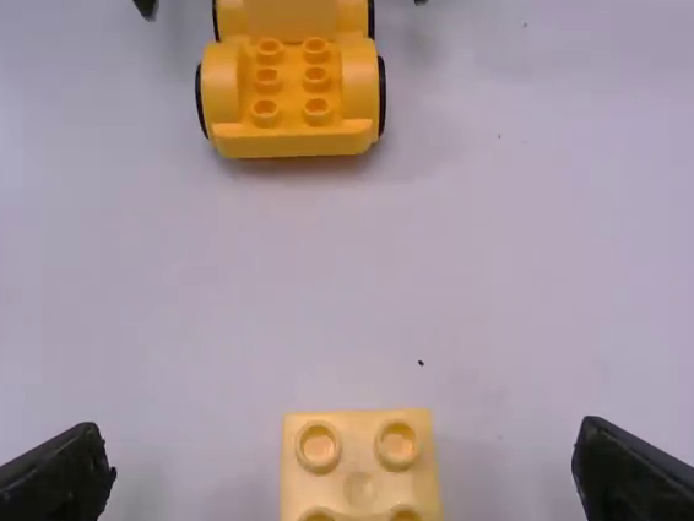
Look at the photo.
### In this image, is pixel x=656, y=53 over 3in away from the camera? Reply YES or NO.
YES

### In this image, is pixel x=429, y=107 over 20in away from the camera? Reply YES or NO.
NO

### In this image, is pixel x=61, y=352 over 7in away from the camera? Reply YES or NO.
NO

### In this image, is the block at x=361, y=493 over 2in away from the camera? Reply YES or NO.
YES

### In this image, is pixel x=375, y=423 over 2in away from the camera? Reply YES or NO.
YES

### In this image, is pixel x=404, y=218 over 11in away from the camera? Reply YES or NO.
NO

